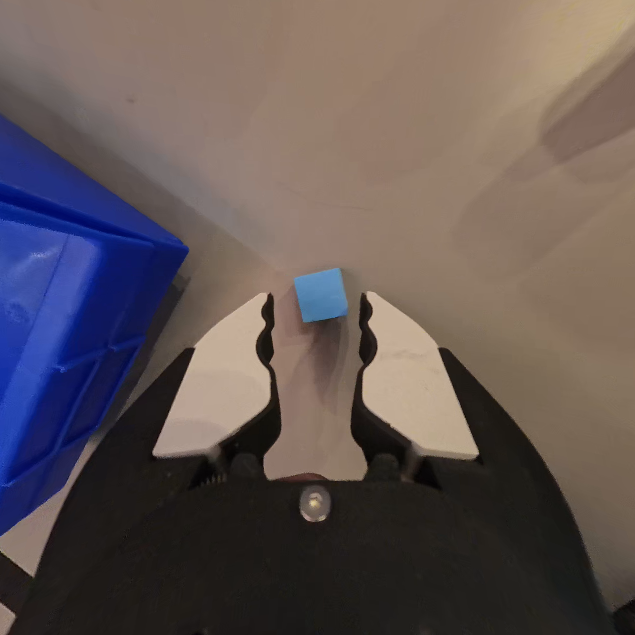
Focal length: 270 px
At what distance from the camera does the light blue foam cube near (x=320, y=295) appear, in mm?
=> 138
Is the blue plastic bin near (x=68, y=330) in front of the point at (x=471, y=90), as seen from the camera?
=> yes
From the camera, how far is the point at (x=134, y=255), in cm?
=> 11.3
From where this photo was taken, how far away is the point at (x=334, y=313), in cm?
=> 13.9
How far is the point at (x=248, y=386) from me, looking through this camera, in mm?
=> 77
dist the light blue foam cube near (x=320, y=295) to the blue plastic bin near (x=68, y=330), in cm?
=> 10.8
